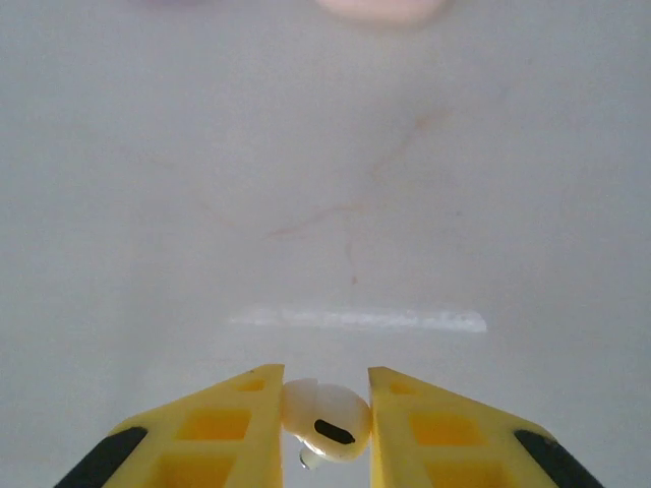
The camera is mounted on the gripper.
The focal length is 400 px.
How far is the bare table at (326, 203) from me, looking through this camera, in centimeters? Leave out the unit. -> 18.2
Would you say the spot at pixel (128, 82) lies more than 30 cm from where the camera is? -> No
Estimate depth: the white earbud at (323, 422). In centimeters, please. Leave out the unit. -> 8.5
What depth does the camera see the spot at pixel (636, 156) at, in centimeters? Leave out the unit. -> 15.2
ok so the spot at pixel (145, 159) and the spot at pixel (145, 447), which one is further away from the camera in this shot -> spot at pixel (145, 159)
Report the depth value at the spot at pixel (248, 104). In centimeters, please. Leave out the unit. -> 17.6
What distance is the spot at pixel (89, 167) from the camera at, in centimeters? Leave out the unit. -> 20.1
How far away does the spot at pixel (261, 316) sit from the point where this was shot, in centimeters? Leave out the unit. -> 20.7
